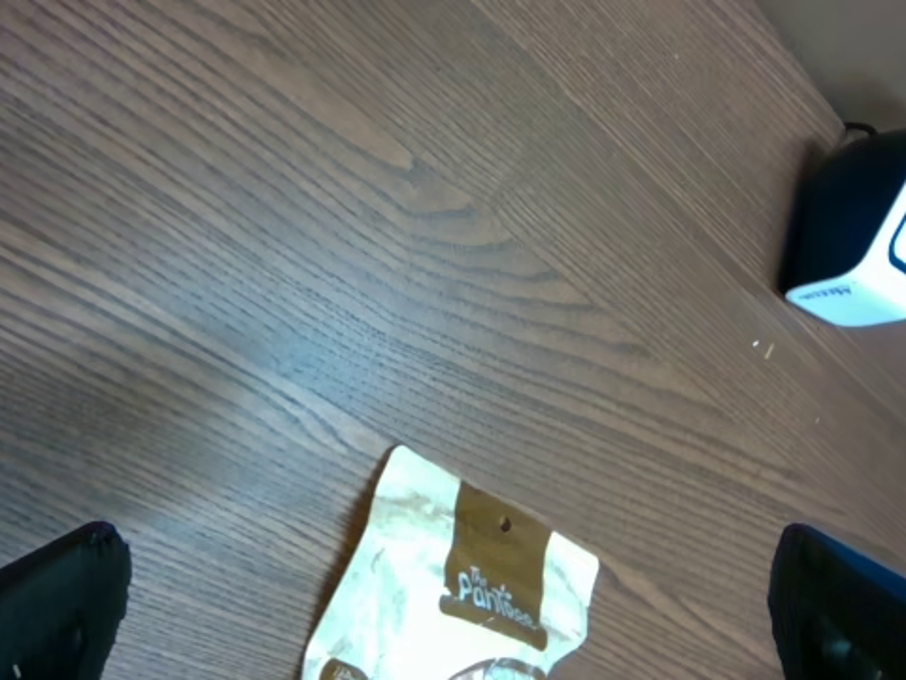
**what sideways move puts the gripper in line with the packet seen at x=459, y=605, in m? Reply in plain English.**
For the packet seen at x=459, y=605: 0.009 meters right.

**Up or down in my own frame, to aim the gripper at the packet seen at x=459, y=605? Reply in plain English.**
Go down.

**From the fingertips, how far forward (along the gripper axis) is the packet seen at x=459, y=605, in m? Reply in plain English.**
Looks like 0.140 meters.

